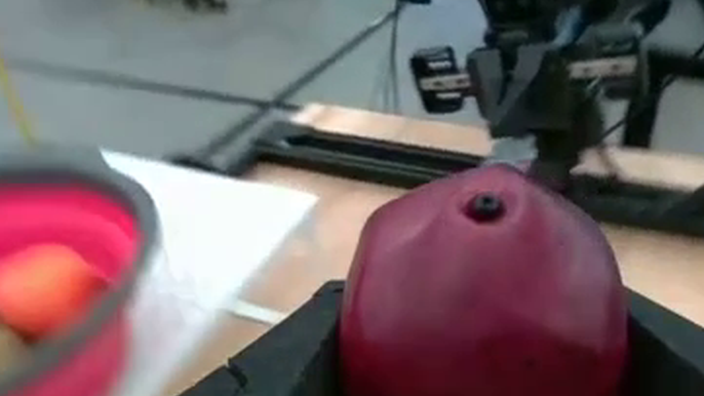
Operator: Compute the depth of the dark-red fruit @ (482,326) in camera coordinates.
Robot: 8.0 centimeters
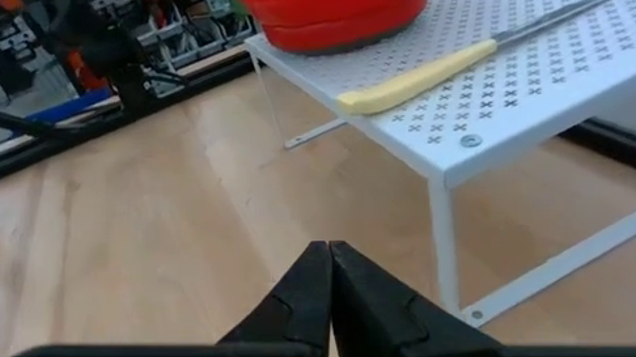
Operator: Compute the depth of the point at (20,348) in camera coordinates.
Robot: 34.8 centimeters
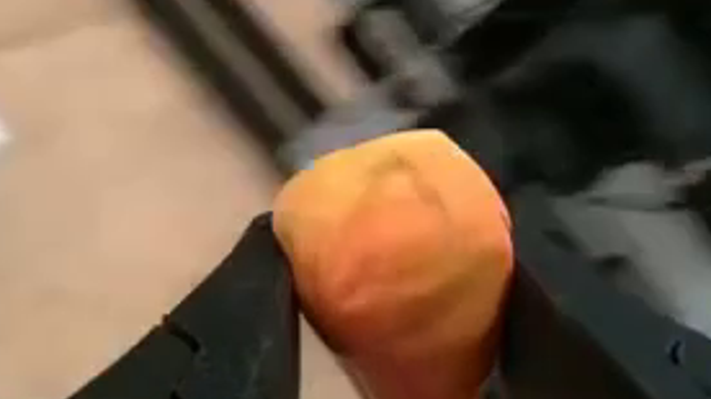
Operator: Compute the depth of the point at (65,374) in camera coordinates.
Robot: 42.6 centimeters
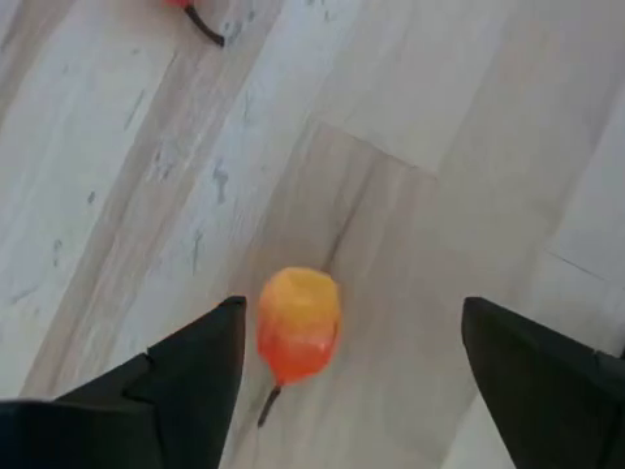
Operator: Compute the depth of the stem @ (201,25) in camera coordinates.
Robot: 13.4 centimeters
